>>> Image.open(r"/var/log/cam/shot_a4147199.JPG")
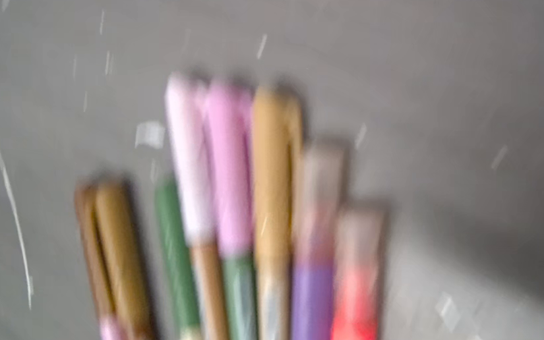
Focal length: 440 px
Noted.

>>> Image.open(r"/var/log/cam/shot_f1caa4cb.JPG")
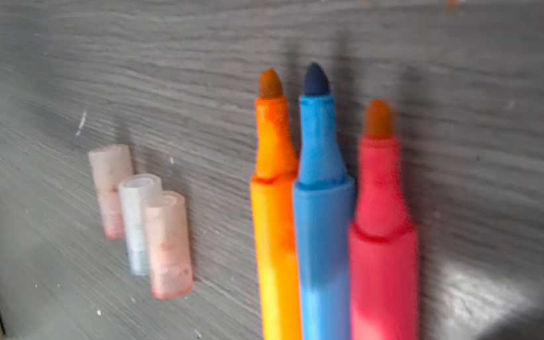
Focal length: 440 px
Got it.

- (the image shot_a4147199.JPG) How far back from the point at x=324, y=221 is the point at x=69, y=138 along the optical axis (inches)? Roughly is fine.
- Looks like 3 inches.
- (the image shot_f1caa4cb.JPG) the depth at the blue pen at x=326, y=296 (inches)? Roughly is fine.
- Depth: 4 inches.
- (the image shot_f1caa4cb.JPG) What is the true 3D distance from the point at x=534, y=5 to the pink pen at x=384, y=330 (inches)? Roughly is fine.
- It's about 3 inches.
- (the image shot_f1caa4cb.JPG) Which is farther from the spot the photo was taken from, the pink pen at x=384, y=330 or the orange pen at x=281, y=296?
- I think the orange pen.
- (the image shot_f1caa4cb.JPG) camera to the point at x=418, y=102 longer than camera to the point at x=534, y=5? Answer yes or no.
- Yes
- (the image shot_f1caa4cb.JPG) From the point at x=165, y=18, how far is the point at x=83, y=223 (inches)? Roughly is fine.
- Roughly 6 inches.
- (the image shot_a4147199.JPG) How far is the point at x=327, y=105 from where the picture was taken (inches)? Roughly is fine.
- Looks like 6 inches.
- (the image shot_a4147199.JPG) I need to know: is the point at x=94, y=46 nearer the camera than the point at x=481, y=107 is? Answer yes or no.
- No
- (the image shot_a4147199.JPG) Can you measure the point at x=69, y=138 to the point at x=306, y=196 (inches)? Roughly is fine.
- It's about 5 inches.
